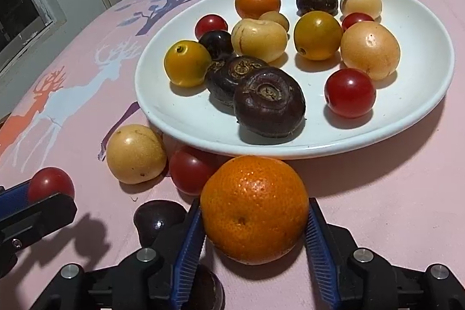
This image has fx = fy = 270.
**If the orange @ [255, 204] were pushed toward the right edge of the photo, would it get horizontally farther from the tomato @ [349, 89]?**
no

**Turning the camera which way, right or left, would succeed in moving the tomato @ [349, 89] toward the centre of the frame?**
right

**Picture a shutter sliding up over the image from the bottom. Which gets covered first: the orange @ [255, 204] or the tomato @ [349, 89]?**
the orange

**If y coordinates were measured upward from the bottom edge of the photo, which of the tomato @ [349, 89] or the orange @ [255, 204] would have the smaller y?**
the orange

